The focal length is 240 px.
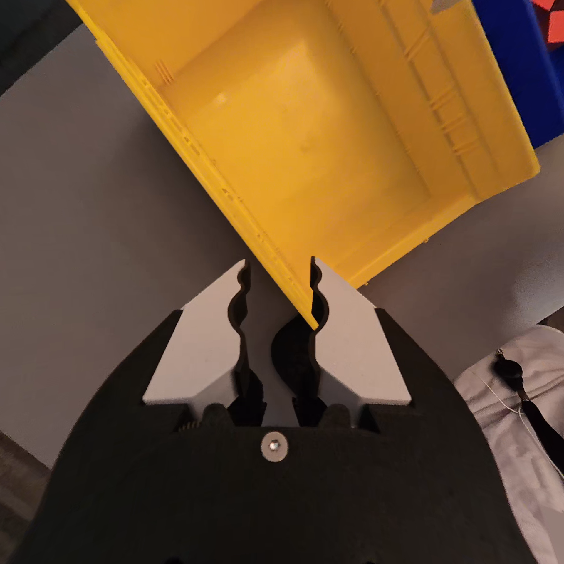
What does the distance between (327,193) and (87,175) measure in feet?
0.852

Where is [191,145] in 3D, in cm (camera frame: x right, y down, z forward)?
(-7.1, -10.7, 18.6)

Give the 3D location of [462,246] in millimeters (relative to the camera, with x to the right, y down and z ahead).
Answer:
(226, -45, 297)

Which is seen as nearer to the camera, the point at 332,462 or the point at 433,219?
the point at 332,462

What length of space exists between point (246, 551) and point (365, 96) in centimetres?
34.0

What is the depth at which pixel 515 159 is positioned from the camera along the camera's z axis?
0.189 metres

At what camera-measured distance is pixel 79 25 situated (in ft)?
0.739

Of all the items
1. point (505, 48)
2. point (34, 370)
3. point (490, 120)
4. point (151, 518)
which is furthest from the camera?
point (34, 370)

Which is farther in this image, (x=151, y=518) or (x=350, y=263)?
(x=350, y=263)

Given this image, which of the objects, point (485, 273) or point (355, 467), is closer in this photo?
point (355, 467)

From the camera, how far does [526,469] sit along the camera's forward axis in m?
0.297

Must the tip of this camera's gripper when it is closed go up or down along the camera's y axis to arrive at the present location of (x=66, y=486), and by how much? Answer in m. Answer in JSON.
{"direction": "down", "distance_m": 0.056}

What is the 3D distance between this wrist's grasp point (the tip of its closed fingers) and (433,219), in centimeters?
18.3

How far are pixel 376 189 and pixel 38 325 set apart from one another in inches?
16.85

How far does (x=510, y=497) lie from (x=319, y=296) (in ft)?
1.395

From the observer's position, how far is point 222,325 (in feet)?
0.283

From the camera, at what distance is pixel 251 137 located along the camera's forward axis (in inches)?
10.06

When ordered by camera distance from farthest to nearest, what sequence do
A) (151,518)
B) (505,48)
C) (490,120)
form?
(505,48)
(490,120)
(151,518)

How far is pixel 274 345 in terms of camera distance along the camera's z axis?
29.9 cm

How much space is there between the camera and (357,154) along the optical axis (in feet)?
0.875

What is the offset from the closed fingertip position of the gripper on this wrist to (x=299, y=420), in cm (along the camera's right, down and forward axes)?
(2.5, 20.7, 17.6)

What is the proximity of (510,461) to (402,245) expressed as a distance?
33.3cm

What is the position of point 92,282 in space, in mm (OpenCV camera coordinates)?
(-219, 0, 274)

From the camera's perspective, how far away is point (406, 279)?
0.301 metres

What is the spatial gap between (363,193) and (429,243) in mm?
106

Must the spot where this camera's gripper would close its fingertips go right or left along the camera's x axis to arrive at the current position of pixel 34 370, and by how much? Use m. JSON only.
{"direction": "left", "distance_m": 0.303}

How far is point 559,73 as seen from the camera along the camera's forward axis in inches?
10.35
